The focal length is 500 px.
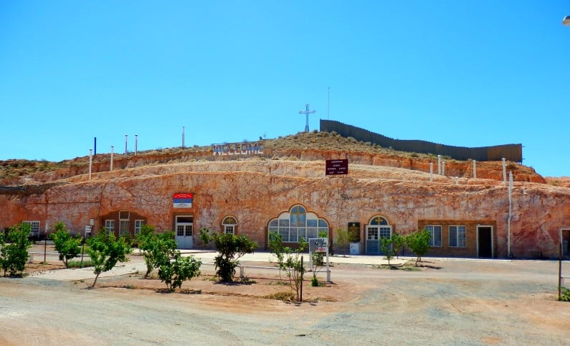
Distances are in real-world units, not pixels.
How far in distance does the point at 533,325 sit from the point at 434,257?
19832 millimetres

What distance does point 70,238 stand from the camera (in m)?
21.8

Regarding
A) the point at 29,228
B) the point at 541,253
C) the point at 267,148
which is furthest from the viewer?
the point at 267,148

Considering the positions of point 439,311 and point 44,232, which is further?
point 44,232

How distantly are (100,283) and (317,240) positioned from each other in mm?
7634

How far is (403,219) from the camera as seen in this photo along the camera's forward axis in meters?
32.0

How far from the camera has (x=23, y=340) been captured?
910 centimetres

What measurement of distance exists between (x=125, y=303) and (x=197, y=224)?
23.2 metres

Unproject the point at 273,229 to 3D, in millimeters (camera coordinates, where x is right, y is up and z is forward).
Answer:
(-805, -3949, 35094)

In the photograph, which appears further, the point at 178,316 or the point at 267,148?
the point at 267,148

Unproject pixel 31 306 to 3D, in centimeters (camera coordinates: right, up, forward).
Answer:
(-636, -333, 1253)

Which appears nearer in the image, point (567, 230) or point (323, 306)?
point (323, 306)

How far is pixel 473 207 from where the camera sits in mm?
30797

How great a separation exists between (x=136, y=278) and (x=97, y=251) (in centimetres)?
187

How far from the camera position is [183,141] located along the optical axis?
55156mm

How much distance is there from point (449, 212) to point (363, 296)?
18.4 meters

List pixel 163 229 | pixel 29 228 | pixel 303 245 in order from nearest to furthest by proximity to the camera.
pixel 303 245 → pixel 29 228 → pixel 163 229

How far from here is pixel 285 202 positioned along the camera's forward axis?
34.7m

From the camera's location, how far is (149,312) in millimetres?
11953

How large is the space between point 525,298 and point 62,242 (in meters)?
18.5

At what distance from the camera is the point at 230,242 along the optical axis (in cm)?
1820

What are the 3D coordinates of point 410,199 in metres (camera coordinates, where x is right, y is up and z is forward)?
(8.02, -1.67, 31.97)

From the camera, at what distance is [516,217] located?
2983 cm
